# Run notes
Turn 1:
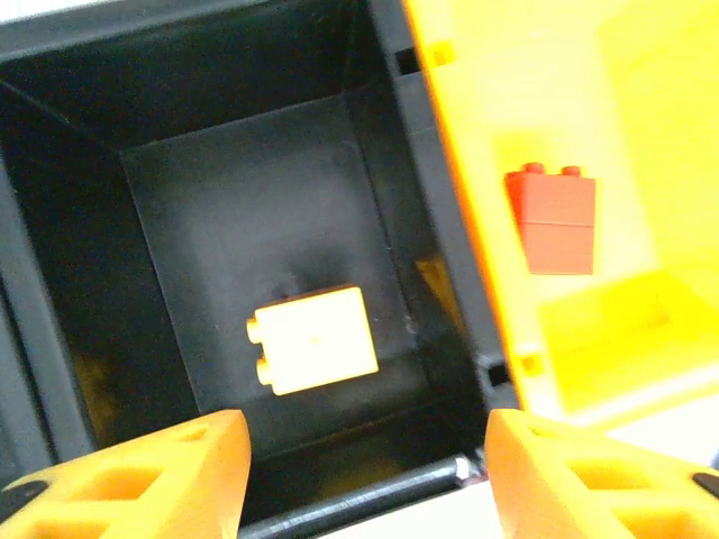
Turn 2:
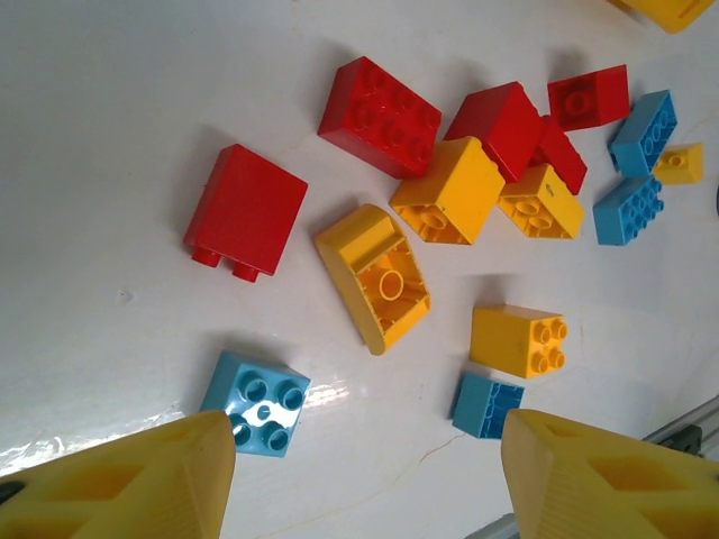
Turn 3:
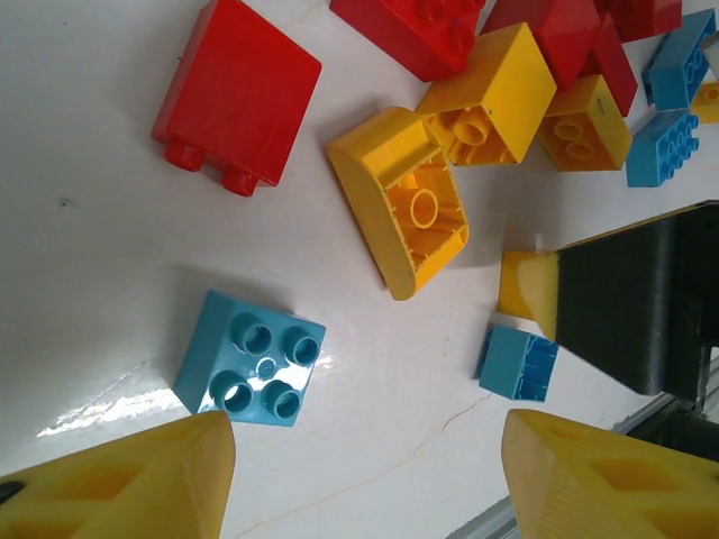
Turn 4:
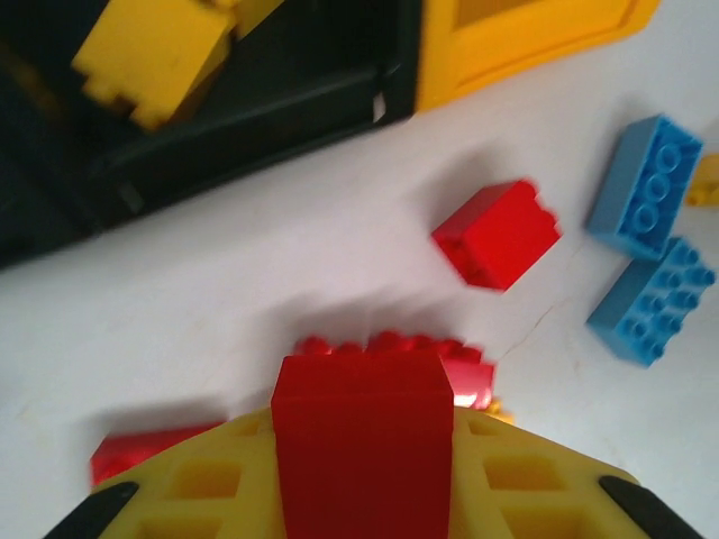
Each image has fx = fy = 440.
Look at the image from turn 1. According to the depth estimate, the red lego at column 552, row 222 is 16.9 cm from the camera.
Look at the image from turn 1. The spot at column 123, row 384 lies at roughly 13.4 cm from the camera.
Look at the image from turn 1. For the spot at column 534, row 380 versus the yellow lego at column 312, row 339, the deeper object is the yellow lego at column 312, row 339.
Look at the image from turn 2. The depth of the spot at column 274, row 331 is 18.4 cm.
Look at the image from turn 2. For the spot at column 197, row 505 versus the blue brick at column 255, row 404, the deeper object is the blue brick at column 255, row 404.
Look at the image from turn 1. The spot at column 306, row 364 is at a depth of 15.8 cm.
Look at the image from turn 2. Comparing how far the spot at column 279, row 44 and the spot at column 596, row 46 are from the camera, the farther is the spot at column 596, row 46.
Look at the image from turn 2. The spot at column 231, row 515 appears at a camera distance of 18.0 cm.
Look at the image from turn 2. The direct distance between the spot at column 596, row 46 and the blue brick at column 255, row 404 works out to 32.9 cm.
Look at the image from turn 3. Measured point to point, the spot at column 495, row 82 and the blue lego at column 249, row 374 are 12.3 cm apart.
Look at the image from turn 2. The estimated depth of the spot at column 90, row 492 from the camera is 6.9 cm.
